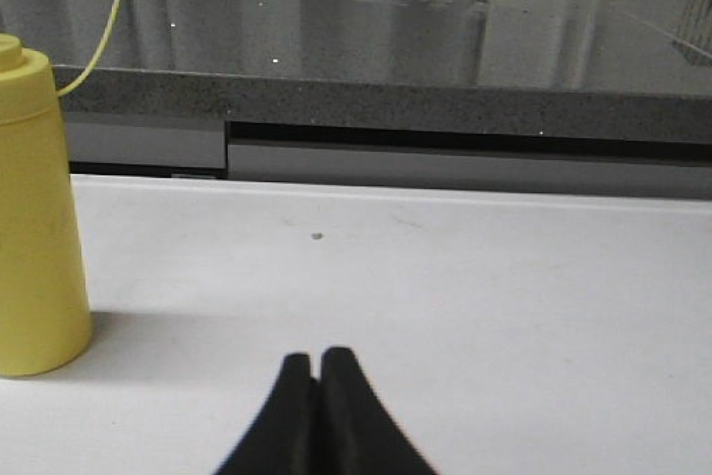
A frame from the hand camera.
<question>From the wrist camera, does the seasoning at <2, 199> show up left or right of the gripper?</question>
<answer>left</answer>
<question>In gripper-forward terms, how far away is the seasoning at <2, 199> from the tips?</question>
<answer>19.4 centimeters</answer>
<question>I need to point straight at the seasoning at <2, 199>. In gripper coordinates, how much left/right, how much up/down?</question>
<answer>14.7 centimeters left, 3.0 centimeters down</answer>
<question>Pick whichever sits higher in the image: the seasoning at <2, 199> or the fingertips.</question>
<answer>the seasoning at <2, 199></answer>
